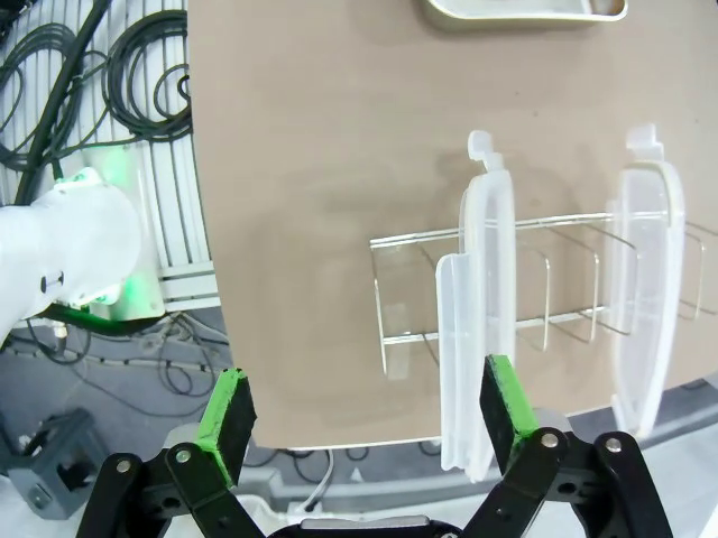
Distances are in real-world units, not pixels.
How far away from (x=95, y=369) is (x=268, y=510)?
0.87 meters

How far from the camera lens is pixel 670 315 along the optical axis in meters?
0.18

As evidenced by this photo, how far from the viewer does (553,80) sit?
0.991 feet

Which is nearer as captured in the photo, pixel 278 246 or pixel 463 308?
pixel 463 308

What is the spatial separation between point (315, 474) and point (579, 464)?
4.890 ft

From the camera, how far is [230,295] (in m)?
0.35

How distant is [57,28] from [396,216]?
57.4 cm

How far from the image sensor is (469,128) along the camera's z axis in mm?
316

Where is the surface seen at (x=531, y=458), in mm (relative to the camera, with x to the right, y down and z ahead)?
(40, 43, 83)

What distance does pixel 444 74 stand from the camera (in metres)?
0.30

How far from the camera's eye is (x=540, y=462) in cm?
8.2

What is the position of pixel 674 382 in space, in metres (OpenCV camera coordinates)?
(0.378, 0.126, 0.373)

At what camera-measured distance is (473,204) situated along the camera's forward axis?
7.36 inches

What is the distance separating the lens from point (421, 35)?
11.69 inches

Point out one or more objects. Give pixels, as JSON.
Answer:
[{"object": "wire rack", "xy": [527, 291]}]

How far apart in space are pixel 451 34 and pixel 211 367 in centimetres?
129.7

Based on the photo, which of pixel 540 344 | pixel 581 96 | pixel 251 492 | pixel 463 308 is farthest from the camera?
pixel 251 492

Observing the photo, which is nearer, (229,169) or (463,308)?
(463,308)
